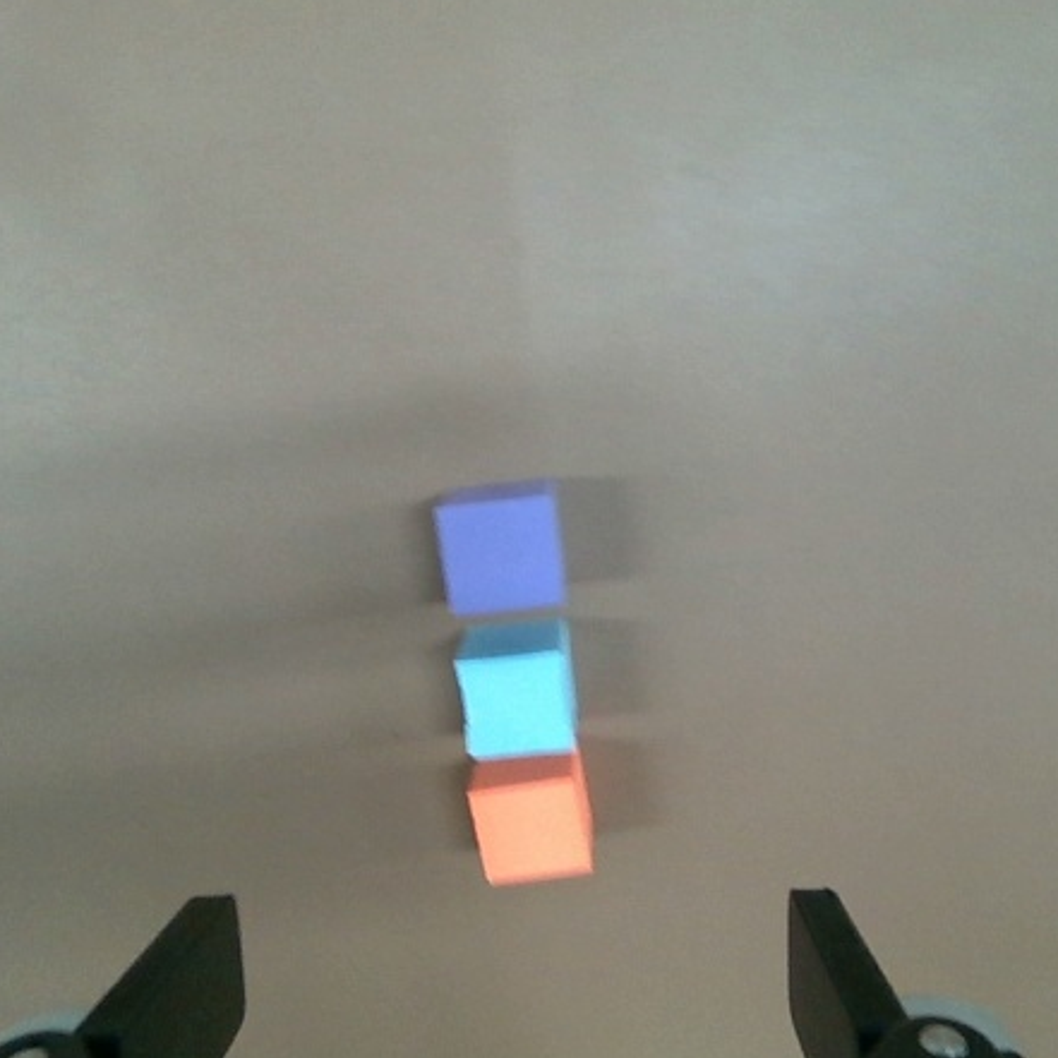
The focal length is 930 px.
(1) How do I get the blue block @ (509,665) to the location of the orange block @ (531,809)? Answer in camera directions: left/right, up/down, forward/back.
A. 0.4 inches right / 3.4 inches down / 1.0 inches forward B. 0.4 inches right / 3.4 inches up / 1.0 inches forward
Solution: A
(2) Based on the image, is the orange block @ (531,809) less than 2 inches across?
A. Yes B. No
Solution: B
